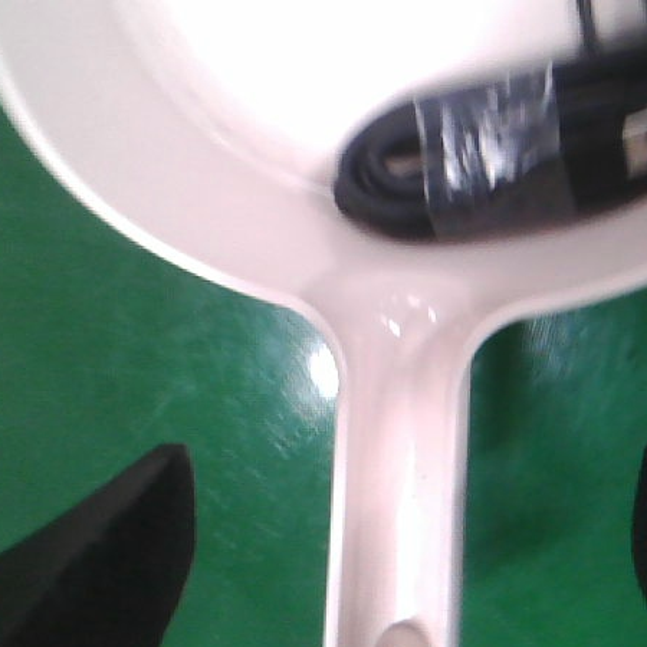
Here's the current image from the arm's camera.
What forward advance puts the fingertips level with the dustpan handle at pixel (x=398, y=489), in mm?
32 millimetres from the fingertips.
